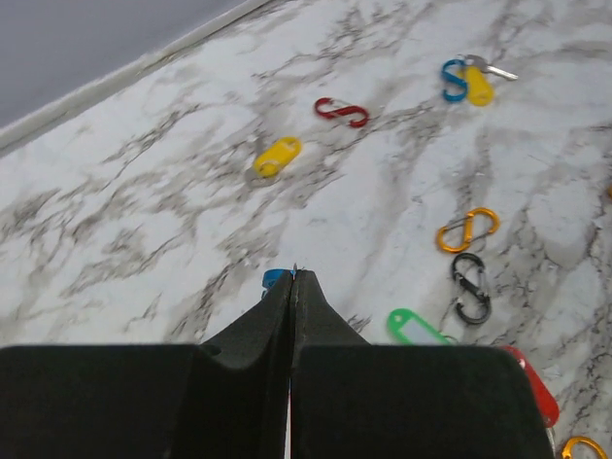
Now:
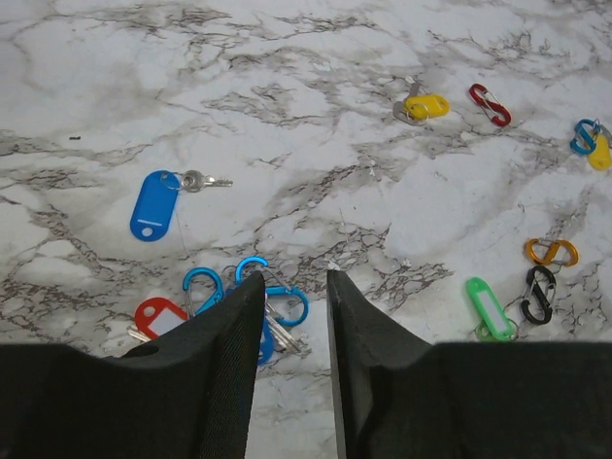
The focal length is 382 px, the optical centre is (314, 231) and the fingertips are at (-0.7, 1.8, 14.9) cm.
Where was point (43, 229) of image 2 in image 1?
out of view
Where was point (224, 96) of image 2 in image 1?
[80, 275]
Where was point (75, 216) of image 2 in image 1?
out of view
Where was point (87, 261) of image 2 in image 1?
out of view
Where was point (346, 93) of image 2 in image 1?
[193, 195]
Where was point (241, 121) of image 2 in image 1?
[104, 291]
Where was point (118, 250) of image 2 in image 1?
out of view
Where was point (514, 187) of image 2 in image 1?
[401, 182]
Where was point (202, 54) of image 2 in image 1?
[46, 246]
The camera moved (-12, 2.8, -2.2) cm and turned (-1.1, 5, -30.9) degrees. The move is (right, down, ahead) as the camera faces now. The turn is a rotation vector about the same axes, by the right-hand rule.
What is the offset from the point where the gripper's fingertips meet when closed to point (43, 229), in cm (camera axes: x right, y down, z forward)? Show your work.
In image 1: out of view, so can't triangulate
Estimated depth ≈ 21.4 cm
Right of the camera ≈ -15.4 cm
Down from the camera ≈ -0.1 cm
From the fingertips = (right, down, depth) − fingertips = (-15.4, -0.1, 21.4) − (-0.7, 1.8, 14.9) = (-14.7, -1.9, 6.5) cm
If I closed now, would that point be between the fingertips? no
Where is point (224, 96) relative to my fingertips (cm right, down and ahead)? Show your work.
In image 1: (80, 275)
Lens distortion: small
With the camera's turn undone = (80, 275) rotated by (1.1, -5, 30.9) degrees = (46, 127)
Disparity in x = 46 − 224 = -178 px
Pixels from centre = 46 − 314 = -268 px
Depth = (focal length × move right − pixels from centre × move ahead) / disparity = (382 × (-12) − (-268) × (-2.2)) / (-178) = (-4584 − 589.6) / (-178) = -5173.6 / (-178) = 29.1 cm
Right of the camera = (x − centre x) × depth / focal length = (224 − 314) × 29.1 / 382 = -6.9 cm
Down from the camera = (y − centre y) × depth / focal length = (96 − 231) × 29.1 / 382 = -10.3 cm
From the fingertips = (right, down, depth) − fingertips = (-6.9, -10.3, 29.1) − (-0.7, 1.8, 14.9) = (-6.2, -12.1, 14.2) cm
If I closed now, would that point be between the fingertips? no
